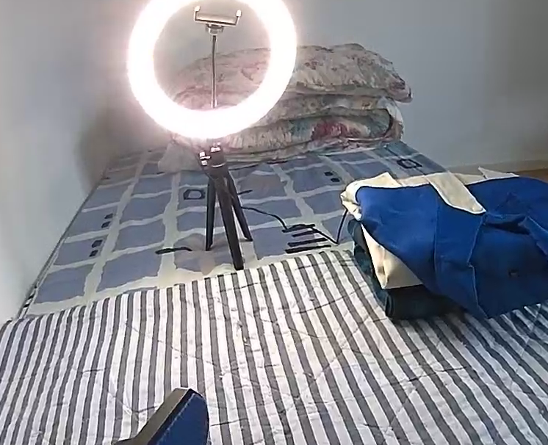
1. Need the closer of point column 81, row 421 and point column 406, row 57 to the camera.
That's point column 81, row 421.
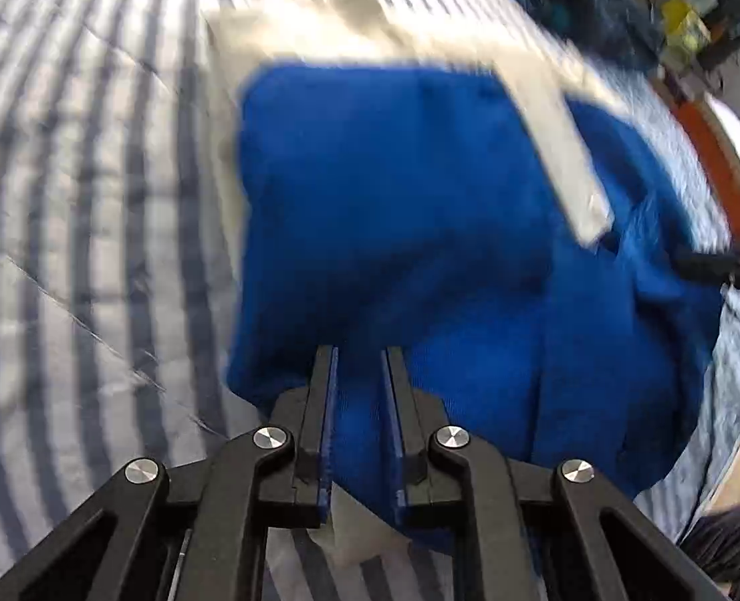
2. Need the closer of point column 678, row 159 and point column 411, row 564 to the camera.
That's point column 411, row 564.
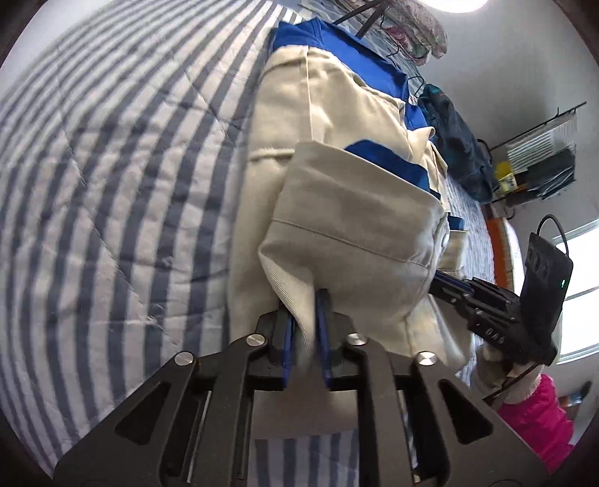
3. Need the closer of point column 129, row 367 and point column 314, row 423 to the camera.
That's point column 129, row 367.
